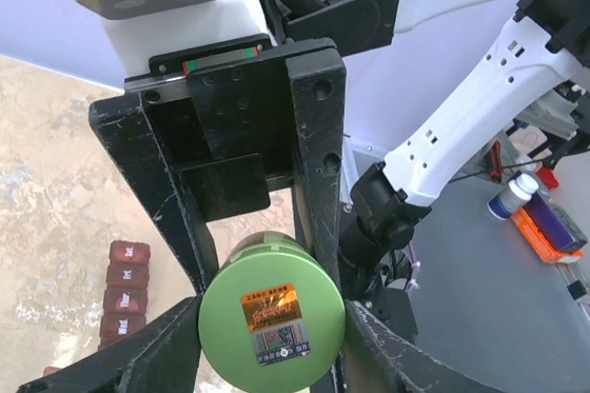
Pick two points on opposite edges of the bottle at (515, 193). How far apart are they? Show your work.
Physical span: about 9.8 cm
Endpoints: (494, 215), (532, 177)
Span in pixels = sqrt((532 - 494)^2 + (215 - 177)^2) = 54 px
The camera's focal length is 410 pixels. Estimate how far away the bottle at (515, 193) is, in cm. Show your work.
Distance from the camera = focal length * physical span / span in pixels = 410 * 9.8 / 54 = 74.4 cm
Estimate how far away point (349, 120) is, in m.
0.756
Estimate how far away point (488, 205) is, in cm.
82.7
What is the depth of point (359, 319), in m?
0.122
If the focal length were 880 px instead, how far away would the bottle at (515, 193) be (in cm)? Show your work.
Distance from the camera = focal length * physical span / span in pixels = 880 * 9.8 / 54 = 159.7 cm
